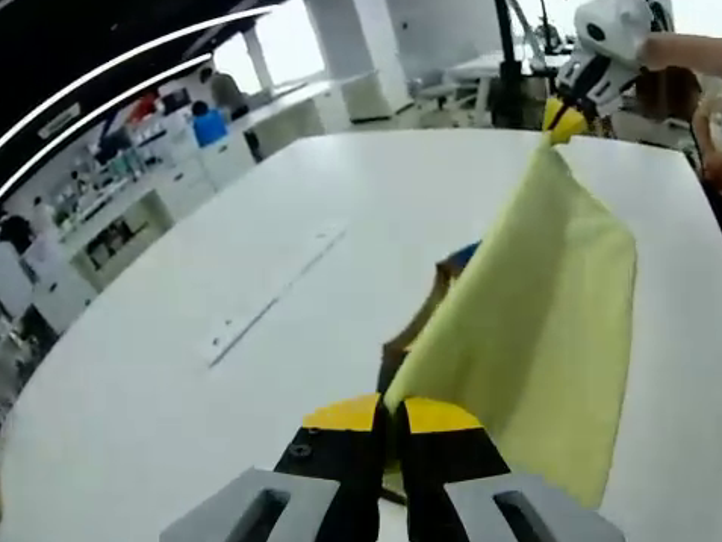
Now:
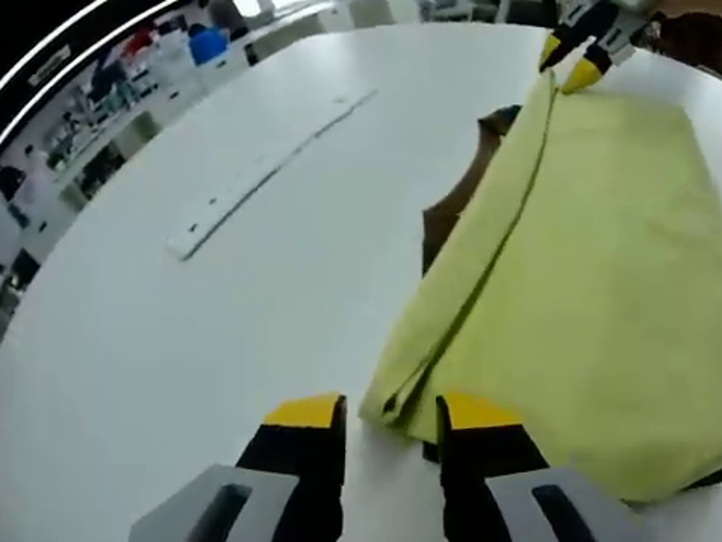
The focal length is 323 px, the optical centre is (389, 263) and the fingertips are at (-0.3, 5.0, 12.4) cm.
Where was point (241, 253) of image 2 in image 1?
[253, 369]
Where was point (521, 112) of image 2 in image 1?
[480, 246]
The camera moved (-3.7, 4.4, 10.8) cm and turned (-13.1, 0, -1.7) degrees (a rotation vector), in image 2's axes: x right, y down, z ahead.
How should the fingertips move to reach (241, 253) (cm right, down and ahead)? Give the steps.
Match in image 1: (253, 369)
Lens distortion: too large to triangulate
Depth by eye ≈ 22.8 cm
Right of the camera ≈ -11.3 cm
Down from the camera ≈ -0.7 cm
From the fingertips = (right, down, depth) - fingertips = (-11.3, -0.7, 22.8) - (-0.3, 5.0, 12.4) = (-11.0, -5.7, 10.4) cm
Would closing now pinch that exact spot? no
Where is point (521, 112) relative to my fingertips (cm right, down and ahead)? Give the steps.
Match in image 1: (480, 246)
Lens distortion: too large to triangulate
Depth by eye ≈ 25.2 cm
Right of the camera ≈ 12.0 cm
Down from the camera ≈ -13.7 cm
From the fingertips = (right, down, depth) - fingertips = (12.0, -13.7, 25.2) - (-0.3, 5.0, 12.4) = (12.3, -18.7, 12.8) cm
Would closing now pinch that exact spot? no
